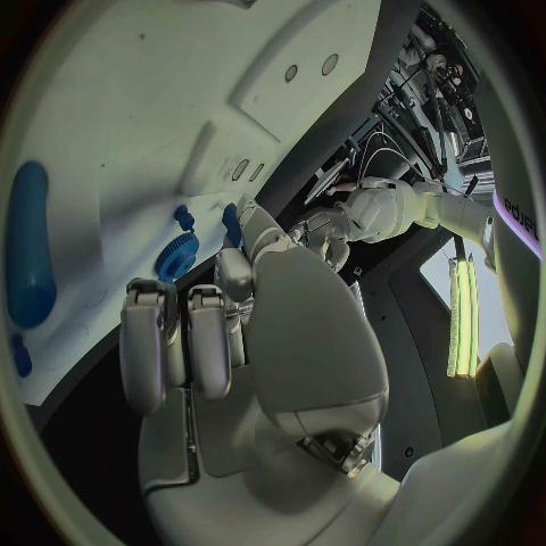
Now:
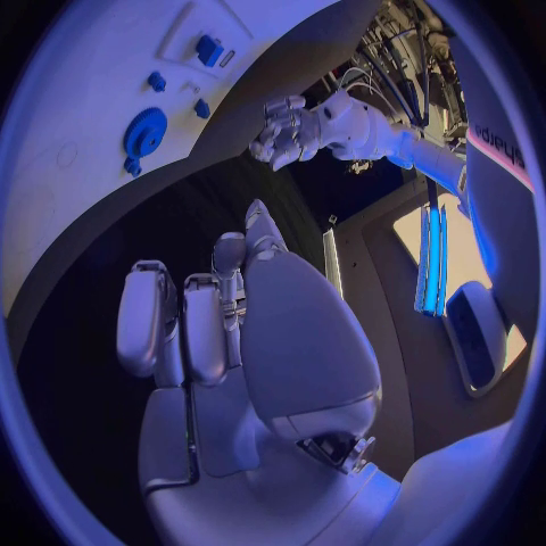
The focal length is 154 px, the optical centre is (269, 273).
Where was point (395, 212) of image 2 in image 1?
[421, 253]
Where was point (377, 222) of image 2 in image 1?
[403, 268]
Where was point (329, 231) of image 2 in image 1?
[354, 283]
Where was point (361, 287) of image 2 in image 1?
[391, 340]
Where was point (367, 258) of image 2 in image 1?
[396, 309]
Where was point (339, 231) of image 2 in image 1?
[365, 283]
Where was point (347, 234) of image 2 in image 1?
[373, 285]
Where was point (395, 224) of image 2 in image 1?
[422, 267]
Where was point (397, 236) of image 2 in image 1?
[425, 280]
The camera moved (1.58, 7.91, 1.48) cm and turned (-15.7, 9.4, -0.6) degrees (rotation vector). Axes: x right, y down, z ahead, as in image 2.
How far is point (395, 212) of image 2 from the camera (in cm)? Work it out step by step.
In image 1: (421, 253)
Lens distortion: too large to triangulate
Depth ≈ 192.0 cm
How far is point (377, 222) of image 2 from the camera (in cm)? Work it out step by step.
In image 1: (403, 268)
Lens distortion: too large to triangulate
Depth ≈ 215.6 cm
